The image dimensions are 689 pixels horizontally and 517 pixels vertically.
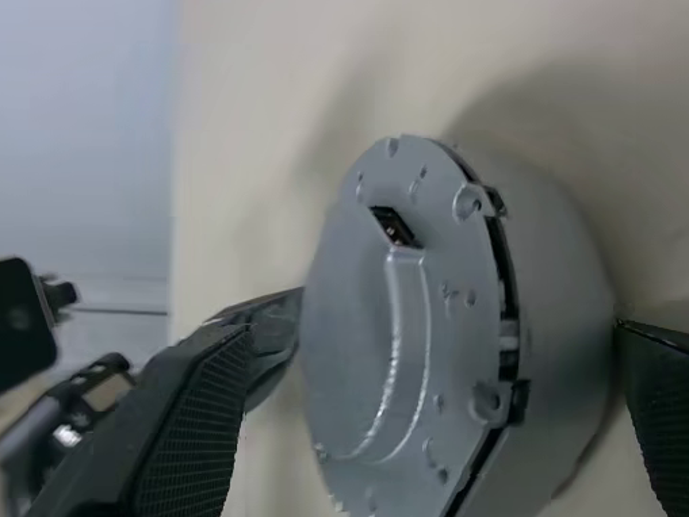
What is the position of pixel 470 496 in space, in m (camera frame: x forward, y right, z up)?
(0.086, 0.021, -0.039)

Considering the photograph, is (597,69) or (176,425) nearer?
(176,425)

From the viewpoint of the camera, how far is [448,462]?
0.280ft

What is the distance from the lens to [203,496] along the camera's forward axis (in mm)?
74

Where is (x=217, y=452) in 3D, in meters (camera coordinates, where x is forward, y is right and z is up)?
(0.080, -0.019, -0.029)

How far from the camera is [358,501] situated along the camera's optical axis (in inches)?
4.37

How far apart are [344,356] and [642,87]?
3.24 inches

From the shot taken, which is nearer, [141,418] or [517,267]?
[141,418]

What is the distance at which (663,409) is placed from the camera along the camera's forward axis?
7.7 centimetres

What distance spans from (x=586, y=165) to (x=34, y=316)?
0.19 meters

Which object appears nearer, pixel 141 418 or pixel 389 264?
pixel 141 418

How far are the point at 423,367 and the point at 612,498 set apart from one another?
46 millimetres

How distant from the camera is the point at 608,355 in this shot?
93mm

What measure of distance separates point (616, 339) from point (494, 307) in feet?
0.08

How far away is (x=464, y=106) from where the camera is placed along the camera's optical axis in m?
0.15

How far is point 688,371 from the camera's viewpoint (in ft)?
0.24

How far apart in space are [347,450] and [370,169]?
2.45 inches

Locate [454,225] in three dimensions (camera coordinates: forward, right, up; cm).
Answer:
(9.5, 2.0, 0.6)

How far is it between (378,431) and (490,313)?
32 millimetres

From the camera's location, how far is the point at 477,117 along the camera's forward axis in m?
0.14

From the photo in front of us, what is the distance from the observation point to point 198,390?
0.237 ft
